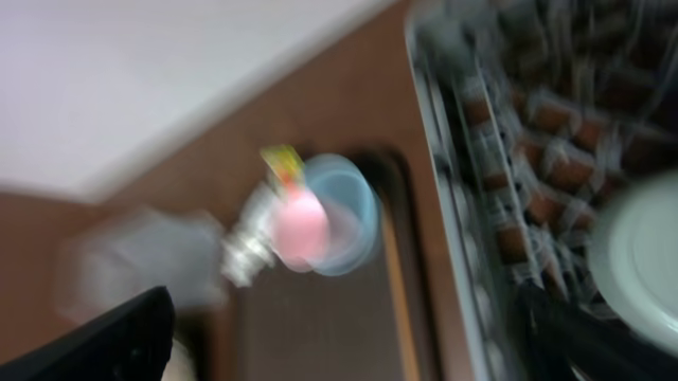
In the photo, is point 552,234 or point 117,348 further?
point 552,234

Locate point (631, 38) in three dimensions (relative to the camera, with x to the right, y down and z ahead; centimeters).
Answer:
(23.9, -12.1, 27.5)

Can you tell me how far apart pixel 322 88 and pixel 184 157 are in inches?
13.54

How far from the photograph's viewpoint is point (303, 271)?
0.442m

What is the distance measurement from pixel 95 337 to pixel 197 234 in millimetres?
525

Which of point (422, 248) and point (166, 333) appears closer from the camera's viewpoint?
point (166, 333)

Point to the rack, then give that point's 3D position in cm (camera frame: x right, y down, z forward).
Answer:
(462, 230), at (9.7, 3.2, 26.4)

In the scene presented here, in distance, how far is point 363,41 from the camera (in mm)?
461

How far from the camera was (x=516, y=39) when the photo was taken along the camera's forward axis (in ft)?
1.073

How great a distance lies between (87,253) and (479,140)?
727 millimetres

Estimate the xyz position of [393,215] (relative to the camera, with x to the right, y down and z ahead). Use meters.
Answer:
(0.064, 0.029, 0.381)

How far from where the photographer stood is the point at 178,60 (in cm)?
53.0

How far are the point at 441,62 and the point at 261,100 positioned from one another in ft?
1.041

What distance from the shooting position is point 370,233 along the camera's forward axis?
0.389 metres

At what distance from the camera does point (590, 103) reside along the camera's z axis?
11.27 inches

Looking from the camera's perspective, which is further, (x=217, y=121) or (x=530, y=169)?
(x=217, y=121)

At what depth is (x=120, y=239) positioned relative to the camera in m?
0.634

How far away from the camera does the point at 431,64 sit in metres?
0.328
